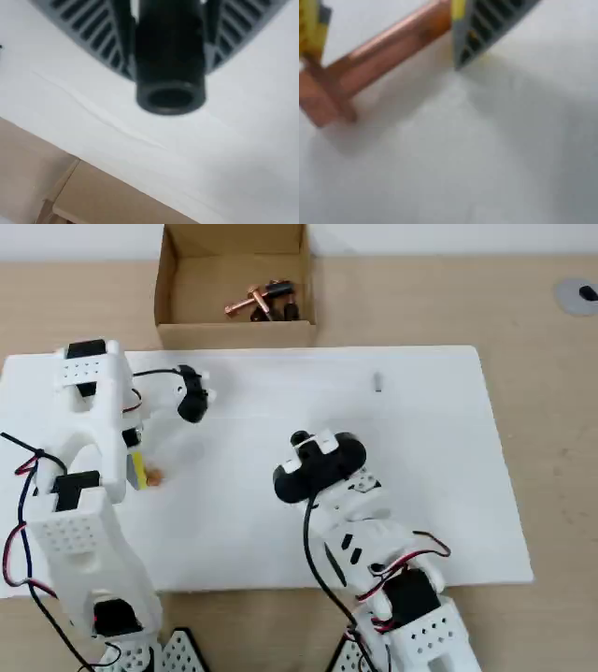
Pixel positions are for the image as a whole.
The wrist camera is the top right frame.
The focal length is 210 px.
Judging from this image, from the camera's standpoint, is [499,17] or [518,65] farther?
[518,65]

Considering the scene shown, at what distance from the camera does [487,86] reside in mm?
128

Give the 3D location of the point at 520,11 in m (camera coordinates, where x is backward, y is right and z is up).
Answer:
(-0.064, 0.023, 0.029)

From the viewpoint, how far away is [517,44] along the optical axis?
0.12 meters

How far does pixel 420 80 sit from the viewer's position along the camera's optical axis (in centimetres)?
11.9

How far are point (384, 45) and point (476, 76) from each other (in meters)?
0.05

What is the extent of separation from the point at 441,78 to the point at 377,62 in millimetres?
37

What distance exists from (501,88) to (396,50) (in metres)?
0.07

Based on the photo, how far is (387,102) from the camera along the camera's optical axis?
120 millimetres

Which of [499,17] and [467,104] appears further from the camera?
[467,104]

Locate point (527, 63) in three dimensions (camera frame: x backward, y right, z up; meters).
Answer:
(-0.128, 0.050, 0.028)

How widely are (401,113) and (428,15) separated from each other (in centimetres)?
5.6

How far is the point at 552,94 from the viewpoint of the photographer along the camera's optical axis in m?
0.14

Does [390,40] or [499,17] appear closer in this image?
[499,17]

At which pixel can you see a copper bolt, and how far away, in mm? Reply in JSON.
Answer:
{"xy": [378, 51], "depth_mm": 98}

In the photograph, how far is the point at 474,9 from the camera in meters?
0.07

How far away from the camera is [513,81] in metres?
0.13

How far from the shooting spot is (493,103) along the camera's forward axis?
0.13 m
